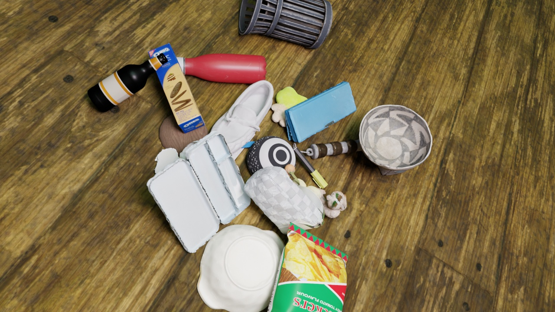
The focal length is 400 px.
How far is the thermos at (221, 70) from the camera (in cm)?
100.9
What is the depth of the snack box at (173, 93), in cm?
90.8
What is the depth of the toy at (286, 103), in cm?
105.1
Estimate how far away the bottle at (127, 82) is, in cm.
87.5
